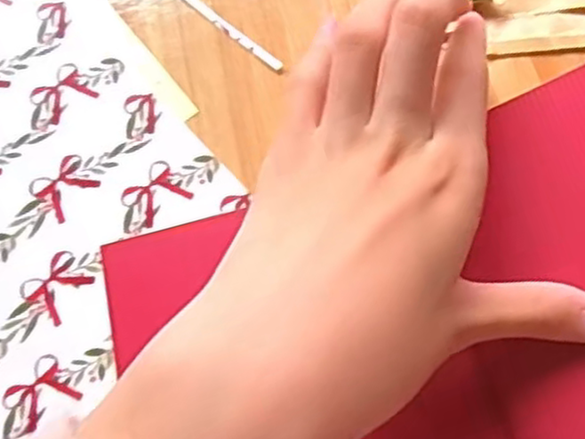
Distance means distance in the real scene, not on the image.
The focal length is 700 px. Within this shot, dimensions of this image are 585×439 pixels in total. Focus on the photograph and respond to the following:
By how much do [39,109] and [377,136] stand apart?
0.441ft

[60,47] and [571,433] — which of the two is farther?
[60,47]

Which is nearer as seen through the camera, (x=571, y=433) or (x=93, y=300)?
(x=571, y=433)

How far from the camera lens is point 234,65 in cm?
25.8

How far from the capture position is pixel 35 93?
263 millimetres

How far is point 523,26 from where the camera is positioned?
24.1 centimetres

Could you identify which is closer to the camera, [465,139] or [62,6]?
[465,139]

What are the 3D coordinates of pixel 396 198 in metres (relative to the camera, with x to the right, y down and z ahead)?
(0.027, -0.006, 0.175)

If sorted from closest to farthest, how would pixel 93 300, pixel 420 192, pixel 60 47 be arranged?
1. pixel 420 192
2. pixel 93 300
3. pixel 60 47

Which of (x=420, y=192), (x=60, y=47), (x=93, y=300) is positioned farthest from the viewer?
(x=60, y=47)

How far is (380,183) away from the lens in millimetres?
177

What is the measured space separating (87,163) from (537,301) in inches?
6.21

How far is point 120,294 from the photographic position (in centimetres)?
24.0

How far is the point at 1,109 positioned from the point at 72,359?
0.304 ft

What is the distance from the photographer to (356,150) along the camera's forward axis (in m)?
0.185

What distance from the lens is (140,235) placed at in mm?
245

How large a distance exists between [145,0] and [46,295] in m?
0.112

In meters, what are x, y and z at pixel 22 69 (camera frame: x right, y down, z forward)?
(-0.095, -0.055, 0.267)

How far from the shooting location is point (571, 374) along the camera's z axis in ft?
0.663

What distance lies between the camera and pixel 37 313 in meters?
0.243

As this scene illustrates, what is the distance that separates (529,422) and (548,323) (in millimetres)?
35

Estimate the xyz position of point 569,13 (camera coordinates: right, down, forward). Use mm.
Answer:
(102, -76, 241)

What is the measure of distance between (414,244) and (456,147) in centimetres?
3.4
